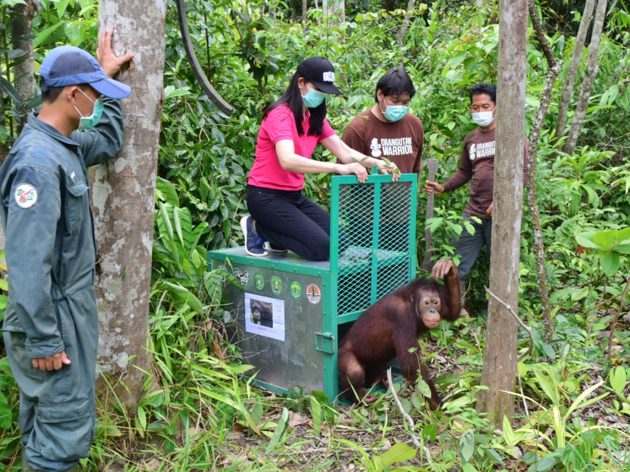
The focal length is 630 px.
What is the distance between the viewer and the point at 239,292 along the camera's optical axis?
4.32 m

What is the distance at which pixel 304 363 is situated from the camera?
4.02 m

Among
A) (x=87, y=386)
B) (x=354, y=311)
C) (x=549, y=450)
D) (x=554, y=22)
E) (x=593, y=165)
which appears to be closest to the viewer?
(x=87, y=386)

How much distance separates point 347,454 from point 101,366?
1336 mm

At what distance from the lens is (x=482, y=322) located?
5111 millimetres

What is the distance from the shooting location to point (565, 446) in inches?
114

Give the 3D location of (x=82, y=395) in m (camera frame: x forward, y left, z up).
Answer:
(2.53, 0.94, -0.65)

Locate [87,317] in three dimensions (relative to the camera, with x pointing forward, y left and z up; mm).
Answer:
(2575, 935, -337)

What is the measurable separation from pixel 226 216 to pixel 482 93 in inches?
86.6

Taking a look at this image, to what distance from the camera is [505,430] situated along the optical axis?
10.3 ft

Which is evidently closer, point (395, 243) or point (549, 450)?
point (549, 450)

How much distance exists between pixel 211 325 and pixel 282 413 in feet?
2.58

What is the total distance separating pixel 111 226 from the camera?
9.95 ft

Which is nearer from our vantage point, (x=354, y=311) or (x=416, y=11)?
(x=354, y=311)

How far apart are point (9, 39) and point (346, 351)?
2.70 metres

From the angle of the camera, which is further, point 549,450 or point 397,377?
point 397,377

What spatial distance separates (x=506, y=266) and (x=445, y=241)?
5.36ft

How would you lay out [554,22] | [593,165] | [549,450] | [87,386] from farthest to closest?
[554,22]
[593,165]
[549,450]
[87,386]

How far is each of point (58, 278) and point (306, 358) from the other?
75.0 inches

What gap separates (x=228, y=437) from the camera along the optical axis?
343cm

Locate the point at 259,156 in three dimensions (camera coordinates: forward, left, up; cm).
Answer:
(417, 37, 52)

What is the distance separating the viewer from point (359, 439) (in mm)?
3503

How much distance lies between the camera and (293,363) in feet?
13.4
